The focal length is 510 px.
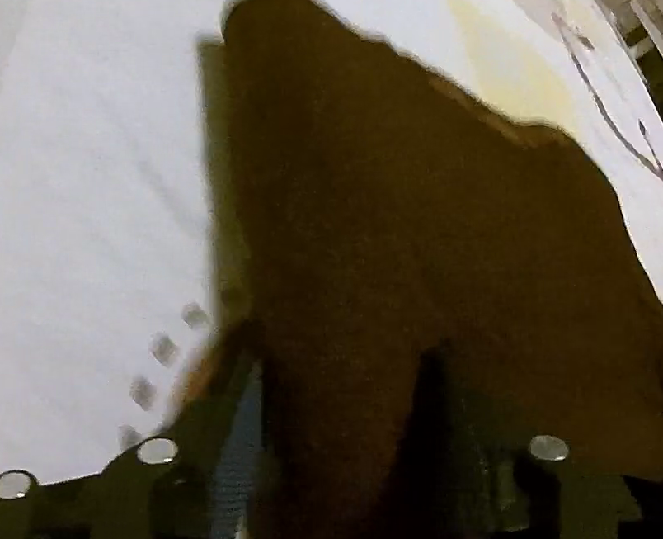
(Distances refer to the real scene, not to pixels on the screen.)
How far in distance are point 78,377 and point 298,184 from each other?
0.253ft

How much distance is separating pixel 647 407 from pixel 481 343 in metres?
0.107

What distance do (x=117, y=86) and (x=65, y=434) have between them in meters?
0.105

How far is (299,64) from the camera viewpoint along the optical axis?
0.152m

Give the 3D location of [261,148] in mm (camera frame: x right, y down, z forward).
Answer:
(-20, -35, 142)

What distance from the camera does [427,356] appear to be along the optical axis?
12.9cm

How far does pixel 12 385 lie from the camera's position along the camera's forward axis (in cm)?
9.9

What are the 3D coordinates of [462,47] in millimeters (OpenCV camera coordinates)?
(91, -154, 321)

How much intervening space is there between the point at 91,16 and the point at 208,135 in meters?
0.062

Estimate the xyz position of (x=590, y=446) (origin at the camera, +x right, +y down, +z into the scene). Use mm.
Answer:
(91, 65, 155)

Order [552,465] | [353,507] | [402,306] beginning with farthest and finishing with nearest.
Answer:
1. [402,306]
2. [353,507]
3. [552,465]

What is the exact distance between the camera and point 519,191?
0.641 ft

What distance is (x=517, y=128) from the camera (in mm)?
236

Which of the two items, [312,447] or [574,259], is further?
[574,259]

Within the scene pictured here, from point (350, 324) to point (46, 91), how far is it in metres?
0.111

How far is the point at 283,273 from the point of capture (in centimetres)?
12.8

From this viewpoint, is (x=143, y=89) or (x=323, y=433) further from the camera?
(x=143, y=89)

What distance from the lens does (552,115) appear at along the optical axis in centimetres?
38.8

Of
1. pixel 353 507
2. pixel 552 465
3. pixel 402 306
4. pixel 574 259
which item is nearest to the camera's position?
pixel 552 465

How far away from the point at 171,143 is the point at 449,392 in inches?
4.32

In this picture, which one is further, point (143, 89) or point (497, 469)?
point (143, 89)

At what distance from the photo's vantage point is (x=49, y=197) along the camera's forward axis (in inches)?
4.70

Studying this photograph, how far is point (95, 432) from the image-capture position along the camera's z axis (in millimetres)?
108
